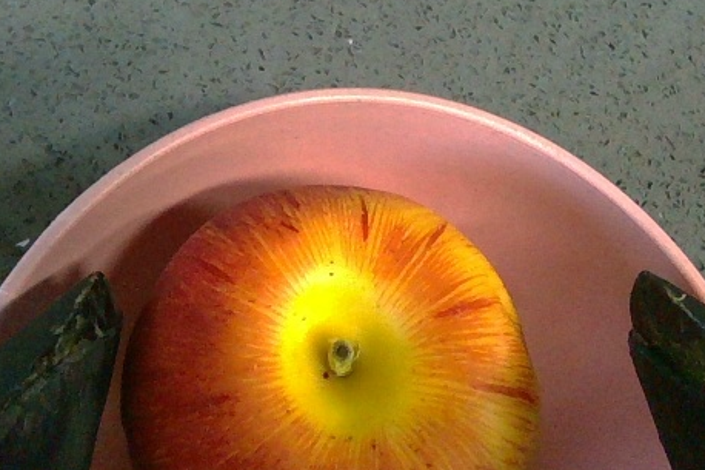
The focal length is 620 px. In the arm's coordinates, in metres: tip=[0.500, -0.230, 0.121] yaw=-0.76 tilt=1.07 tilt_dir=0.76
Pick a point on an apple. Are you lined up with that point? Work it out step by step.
Apple: at (337, 352)
Where the gripper would land if lowered vertically: (359, 281)
Gap right in the image ≈ -0.005 m
Gap up in the image ≈ -0.013 m
Image right, in the arm's axes = (cos(yaw), sin(yaw)) = (cos(-0.76), sin(-0.76)) = (0.725, -0.689)
Image up, in the arm's axes = (-sin(yaw), cos(yaw)) = (0.689, 0.725)
Move = gap right * image right + gap up * image up = -0.005 * (0.725, -0.689) + (-0.013) * (0.689, 0.725) = (-0.013, -0.006) m
New position = tip + move = (0.500, -0.230) + (-0.013, -0.006) = (0.487, -0.236) m
Length of the move = sqrt((-0.013)^2 + (-0.006)^2) = 0.014 m
Lined up (within 0.02 m)? 0.014 < 0.02, so yes
